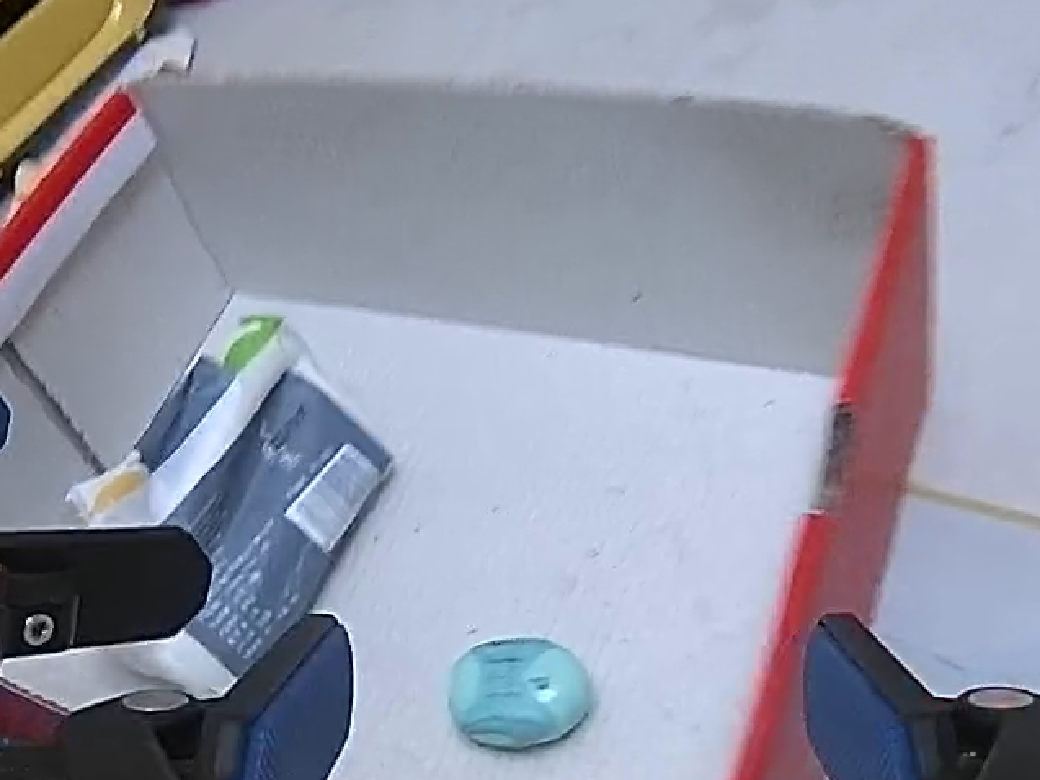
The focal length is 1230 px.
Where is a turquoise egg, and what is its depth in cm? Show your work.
Pixel: (513, 692)
Edge pixels: (449, 694), (593, 694)
Apparent span = 593 − 449 = 144 px
Physical span ≈ 3.9 cm
Distance = focal length × physical span ÷ apparent span = 1230 × 3.9 ÷ 144 = 33.3 cm
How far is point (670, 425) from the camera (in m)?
0.394
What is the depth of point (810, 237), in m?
0.350
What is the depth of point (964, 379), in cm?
38.5
